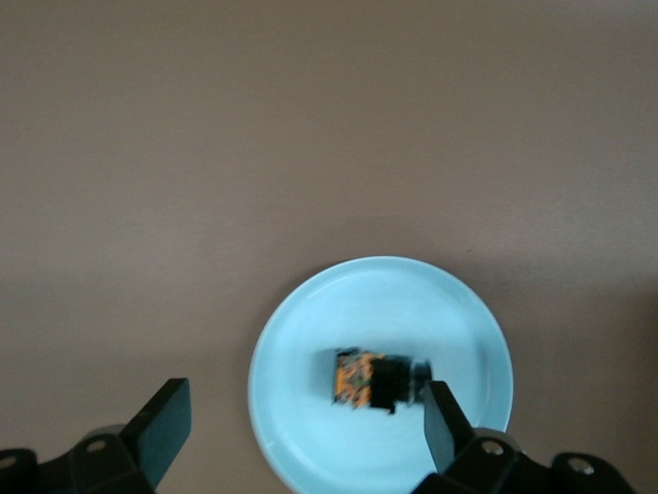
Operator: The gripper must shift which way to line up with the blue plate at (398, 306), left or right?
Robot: right
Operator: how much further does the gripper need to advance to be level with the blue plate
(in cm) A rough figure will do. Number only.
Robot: 13
